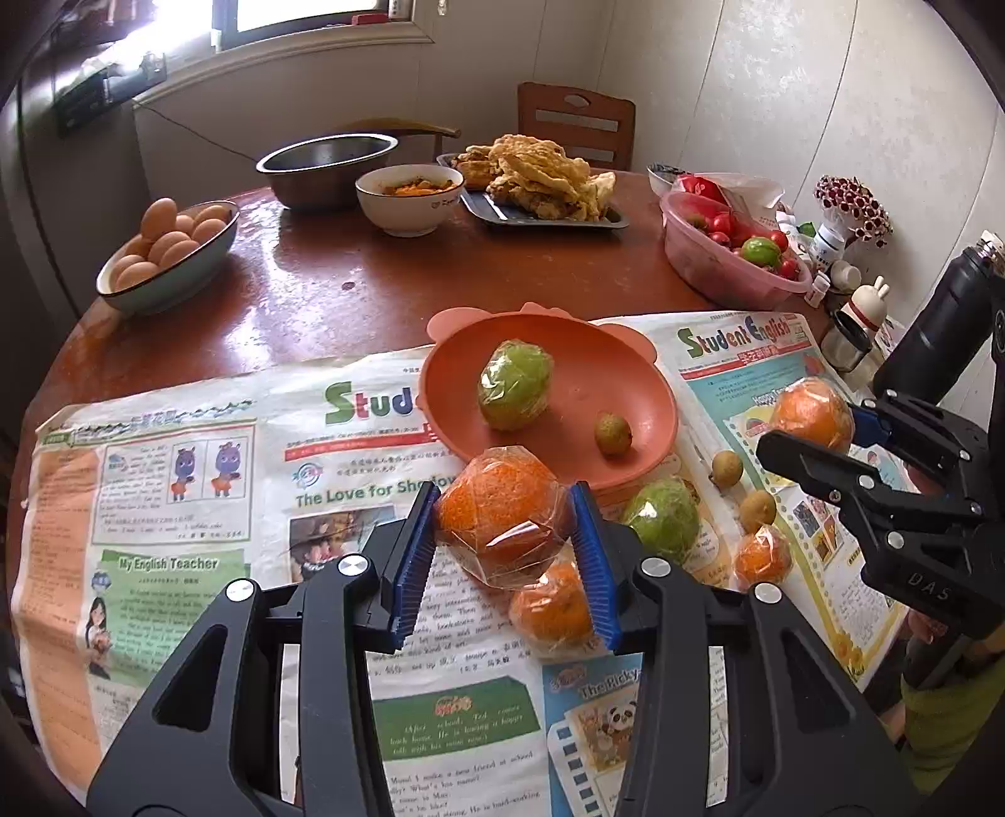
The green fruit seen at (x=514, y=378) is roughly 3.7 centimeters across.
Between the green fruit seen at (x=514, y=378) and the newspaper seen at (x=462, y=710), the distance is 17.0 centimeters.
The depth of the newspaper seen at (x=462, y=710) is 13.1 centimeters.
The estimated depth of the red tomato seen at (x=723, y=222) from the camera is 39.7 centimeters.
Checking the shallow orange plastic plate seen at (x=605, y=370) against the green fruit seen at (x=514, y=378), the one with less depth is the green fruit.
